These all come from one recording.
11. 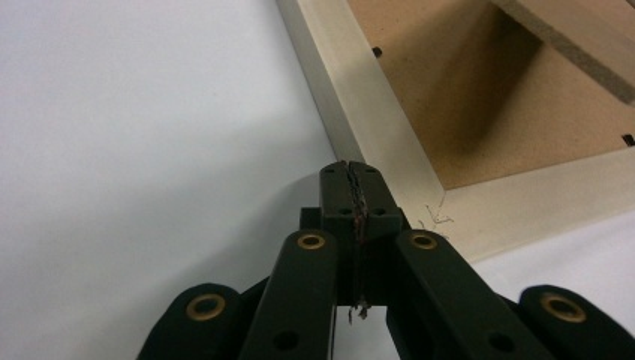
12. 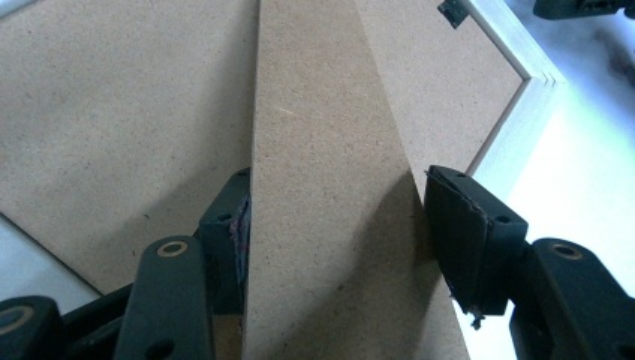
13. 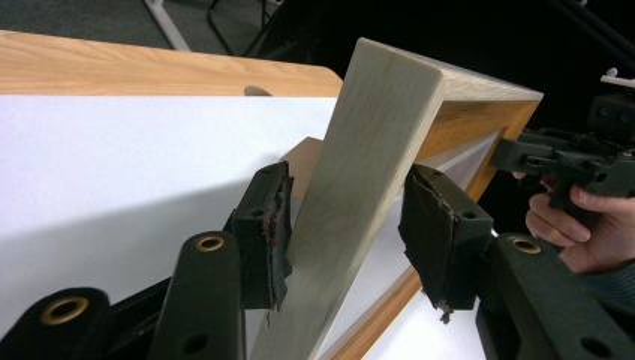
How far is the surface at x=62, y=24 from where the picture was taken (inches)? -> It's roughly 46.0 inches from the lens.
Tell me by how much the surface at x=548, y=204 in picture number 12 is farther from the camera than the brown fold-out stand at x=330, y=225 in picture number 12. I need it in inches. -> Around 4.3 inches, I think.
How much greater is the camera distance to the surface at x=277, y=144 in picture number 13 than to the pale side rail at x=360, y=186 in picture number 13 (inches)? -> Looks like 10.9 inches.
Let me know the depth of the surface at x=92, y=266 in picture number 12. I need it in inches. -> The depth is 4.0 inches.
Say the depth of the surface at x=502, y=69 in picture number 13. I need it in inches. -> About 35.3 inches from the camera.
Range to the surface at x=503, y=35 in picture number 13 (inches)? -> Roughly 34.9 inches from the viewpoint.
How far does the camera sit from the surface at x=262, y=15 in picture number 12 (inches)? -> Close to 5.1 inches.
